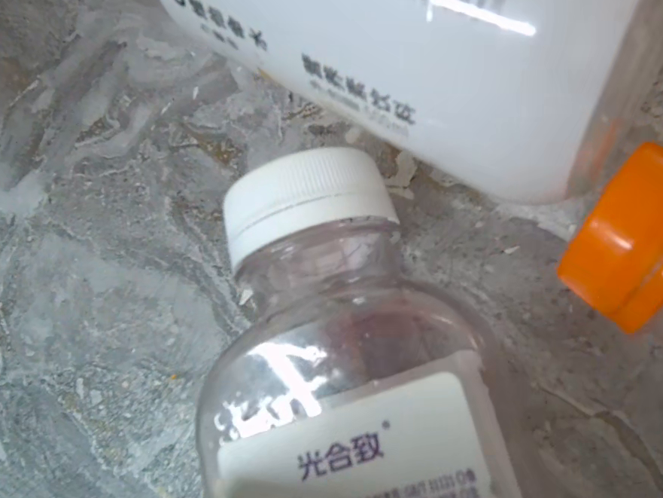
camera range to pixel (x=213, y=163) = 17.1 cm
pixel (x=199, y=380) depth = 16.1 cm
camera depth of pixel (x=361, y=497) = 8.6 cm
est. distance pixel (x=199, y=380) to pixel (x=83, y=69) = 11.7 cm
proximity winner pixel (x=83, y=69) vs pixel (x=594, y=344) = pixel (x=594, y=344)
distance from camera to pixel (x=508, y=16) = 7.7 cm
